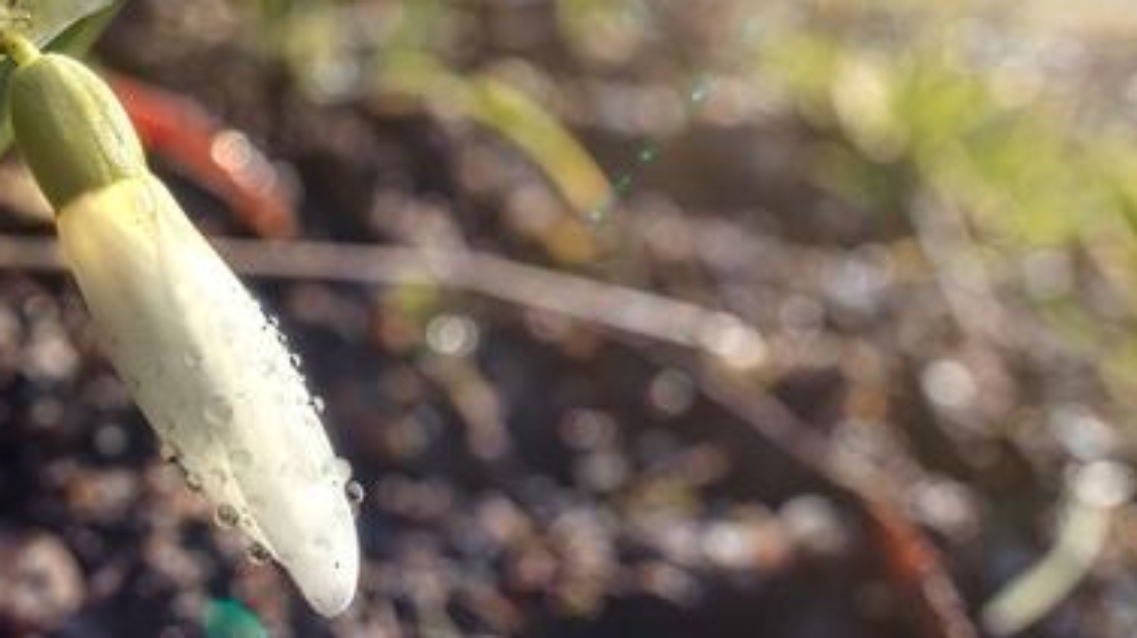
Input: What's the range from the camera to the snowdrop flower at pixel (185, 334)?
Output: Roughly 11.0cm from the viewpoint.
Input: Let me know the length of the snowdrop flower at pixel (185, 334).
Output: Roughly 2.6cm.
